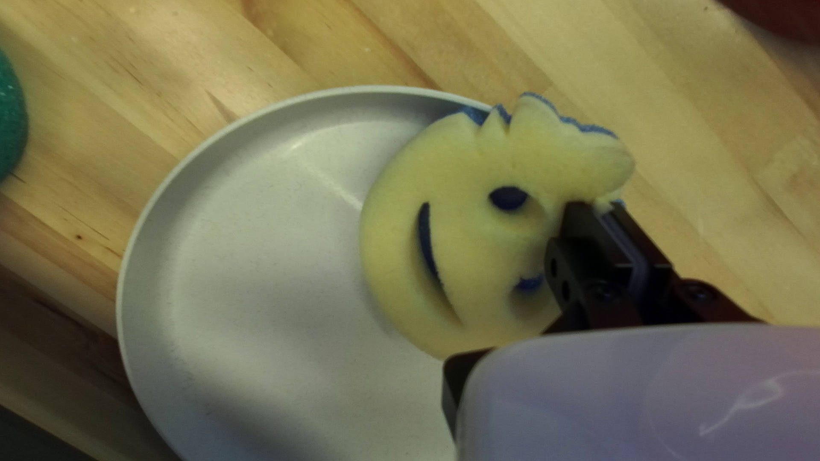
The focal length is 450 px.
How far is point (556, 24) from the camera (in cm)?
19.2
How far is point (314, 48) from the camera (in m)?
0.20
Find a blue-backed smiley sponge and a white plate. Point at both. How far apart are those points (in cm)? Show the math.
Blue-backed smiley sponge: pixel (479, 231), depth ≈ 16.0 cm
White plate: pixel (257, 281), depth ≈ 23.0 cm
Gap in the image plane ≈ 10.5 cm
Depth gap = 23.0 - 16.0 = 7.0 cm
Distance = sqrt(gap in the image plane^2 + depth gap^2) = sqrt(10.5^2 + 7.0^2) = 12.6 cm
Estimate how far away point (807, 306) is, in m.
0.24
